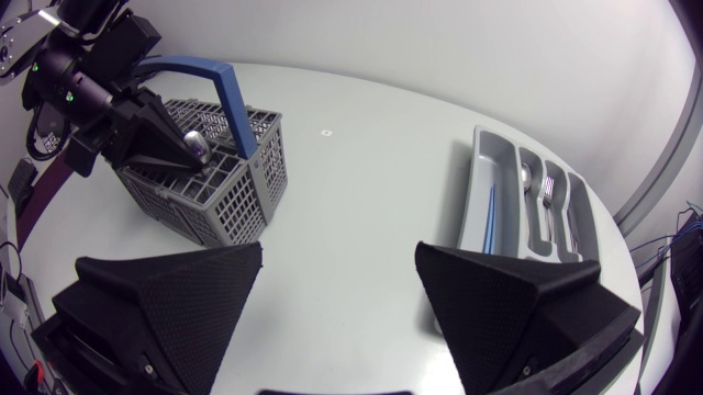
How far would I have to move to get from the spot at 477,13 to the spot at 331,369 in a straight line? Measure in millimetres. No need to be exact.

Approximately 675 millimeters.

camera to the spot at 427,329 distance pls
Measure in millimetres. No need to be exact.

Approximately 228 millimeters.

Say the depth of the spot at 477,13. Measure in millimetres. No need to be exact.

Approximately 397 millimeters.

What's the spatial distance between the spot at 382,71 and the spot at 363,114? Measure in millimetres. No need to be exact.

Approximately 192 millimeters.

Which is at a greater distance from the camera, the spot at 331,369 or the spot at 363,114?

The spot at 363,114.

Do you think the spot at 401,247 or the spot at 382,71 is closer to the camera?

The spot at 401,247.

